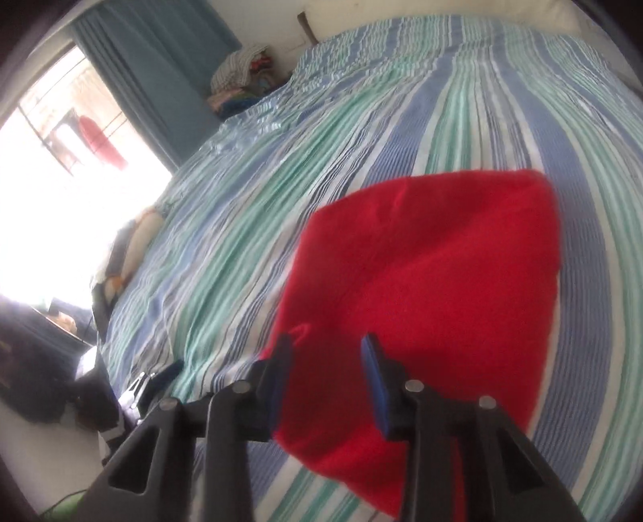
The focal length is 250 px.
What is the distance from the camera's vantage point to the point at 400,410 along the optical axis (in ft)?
0.232

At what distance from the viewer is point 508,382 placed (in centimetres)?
8.9

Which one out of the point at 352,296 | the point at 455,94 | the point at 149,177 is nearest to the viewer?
the point at 352,296

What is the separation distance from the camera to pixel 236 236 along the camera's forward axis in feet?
1.037

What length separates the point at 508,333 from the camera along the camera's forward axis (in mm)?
100

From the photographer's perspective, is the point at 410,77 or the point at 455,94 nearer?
the point at 455,94

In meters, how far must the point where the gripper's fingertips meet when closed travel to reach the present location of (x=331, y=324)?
0.031

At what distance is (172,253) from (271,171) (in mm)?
248

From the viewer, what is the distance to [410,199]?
6.63 inches

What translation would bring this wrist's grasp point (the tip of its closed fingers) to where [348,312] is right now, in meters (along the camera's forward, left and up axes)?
(0.029, -0.016, 0.015)

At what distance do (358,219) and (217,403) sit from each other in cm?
15.8

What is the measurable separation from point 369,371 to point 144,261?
628 millimetres

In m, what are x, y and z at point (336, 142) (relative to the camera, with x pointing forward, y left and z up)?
(0.350, -0.023, 0.215)

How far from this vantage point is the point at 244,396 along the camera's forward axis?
2.92 inches

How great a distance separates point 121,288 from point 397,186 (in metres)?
0.670

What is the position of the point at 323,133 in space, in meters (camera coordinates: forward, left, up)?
(0.394, -0.004, 0.262)

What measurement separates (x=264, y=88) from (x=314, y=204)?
2006 millimetres

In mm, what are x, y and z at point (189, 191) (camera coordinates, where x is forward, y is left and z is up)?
(580, 361, 239)

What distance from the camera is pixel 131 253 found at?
1.711ft

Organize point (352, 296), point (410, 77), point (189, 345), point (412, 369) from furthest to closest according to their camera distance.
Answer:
point (410, 77), point (189, 345), point (352, 296), point (412, 369)

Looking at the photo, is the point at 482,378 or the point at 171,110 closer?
the point at 482,378

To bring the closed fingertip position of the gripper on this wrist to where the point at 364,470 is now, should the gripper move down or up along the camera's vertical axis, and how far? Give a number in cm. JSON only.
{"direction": "down", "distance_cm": 6.2}

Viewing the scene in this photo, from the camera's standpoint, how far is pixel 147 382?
9.09 inches

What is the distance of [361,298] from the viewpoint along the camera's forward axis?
0.158m

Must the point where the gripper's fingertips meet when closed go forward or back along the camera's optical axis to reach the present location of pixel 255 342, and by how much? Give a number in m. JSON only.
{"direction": "forward", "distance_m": 0.085}

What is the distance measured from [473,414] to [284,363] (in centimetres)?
8.0
